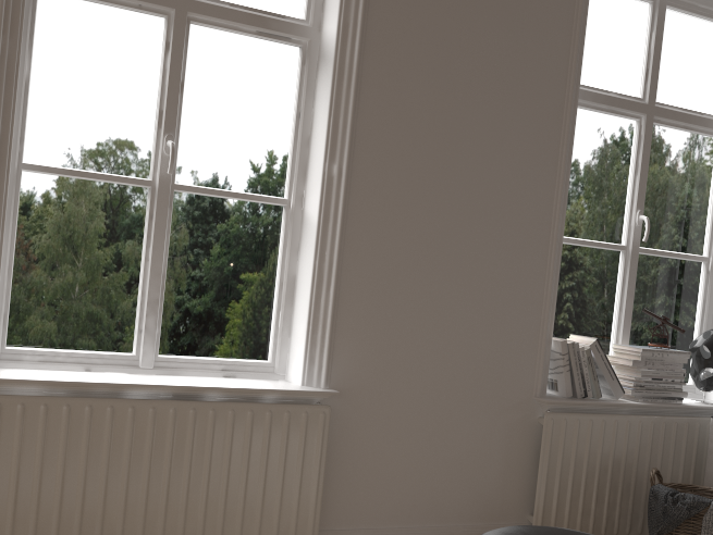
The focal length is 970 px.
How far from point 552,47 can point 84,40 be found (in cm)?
180

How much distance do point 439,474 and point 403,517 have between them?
22cm

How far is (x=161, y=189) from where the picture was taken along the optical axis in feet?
10.9

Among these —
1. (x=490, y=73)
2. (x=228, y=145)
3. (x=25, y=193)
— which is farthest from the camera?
(x=490, y=73)

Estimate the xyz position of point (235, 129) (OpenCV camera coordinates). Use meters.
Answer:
(-0.43, -0.49, 3.49)

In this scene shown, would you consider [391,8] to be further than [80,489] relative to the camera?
Yes

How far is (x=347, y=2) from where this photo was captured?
347cm

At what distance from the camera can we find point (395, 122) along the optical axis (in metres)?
3.55

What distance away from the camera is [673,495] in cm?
368

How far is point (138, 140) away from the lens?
10.9ft

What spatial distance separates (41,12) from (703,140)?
9.83ft

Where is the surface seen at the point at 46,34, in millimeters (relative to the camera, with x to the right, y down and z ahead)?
(-1014, -762, 3172)

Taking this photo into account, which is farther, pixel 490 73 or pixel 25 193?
pixel 490 73

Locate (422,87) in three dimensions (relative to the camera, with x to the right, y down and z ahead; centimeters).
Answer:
(24, -66, 360)

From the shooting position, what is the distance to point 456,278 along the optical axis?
3701 millimetres

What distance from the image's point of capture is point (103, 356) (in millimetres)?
3277

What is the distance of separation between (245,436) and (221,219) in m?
0.79

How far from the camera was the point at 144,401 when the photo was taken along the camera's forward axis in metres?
3.08

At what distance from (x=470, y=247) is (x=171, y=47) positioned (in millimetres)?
1329

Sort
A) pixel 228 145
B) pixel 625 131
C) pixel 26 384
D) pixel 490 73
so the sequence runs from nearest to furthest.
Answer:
pixel 26 384
pixel 228 145
pixel 490 73
pixel 625 131

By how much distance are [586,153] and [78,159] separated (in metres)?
2.17

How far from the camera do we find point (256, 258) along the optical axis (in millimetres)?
3542

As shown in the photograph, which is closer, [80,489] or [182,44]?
[80,489]
